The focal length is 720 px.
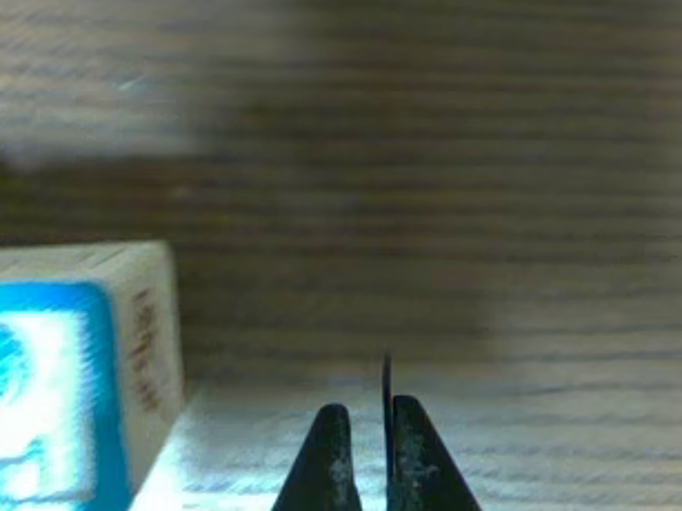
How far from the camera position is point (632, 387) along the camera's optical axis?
4.64 inches

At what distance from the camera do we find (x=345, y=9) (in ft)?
0.353

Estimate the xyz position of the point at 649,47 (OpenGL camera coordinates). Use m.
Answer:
(0.048, 0.032, -0.110)

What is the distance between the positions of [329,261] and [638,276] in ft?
0.163

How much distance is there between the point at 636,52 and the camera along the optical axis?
0.110 metres

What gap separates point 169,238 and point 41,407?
0.116 feet

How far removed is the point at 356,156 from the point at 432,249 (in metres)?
0.019

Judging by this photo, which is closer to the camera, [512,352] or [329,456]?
[329,456]

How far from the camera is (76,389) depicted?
0.277 feet

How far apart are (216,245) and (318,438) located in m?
0.040

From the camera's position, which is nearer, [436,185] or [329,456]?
[329,456]

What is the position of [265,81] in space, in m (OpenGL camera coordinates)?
(-0.011, 0.027, -0.109)

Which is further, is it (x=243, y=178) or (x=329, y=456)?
(x=243, y=178)

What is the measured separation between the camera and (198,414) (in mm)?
117

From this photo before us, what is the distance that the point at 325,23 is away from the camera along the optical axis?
108 mm

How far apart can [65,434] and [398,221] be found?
0.183ft

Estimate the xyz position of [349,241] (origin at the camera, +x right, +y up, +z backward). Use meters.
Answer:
(0.001, 0.002, -0.113)

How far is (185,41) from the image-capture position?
10.8 cm

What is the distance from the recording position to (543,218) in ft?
0.372

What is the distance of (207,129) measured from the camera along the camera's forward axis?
4.32 inches

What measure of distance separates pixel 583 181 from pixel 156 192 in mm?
67
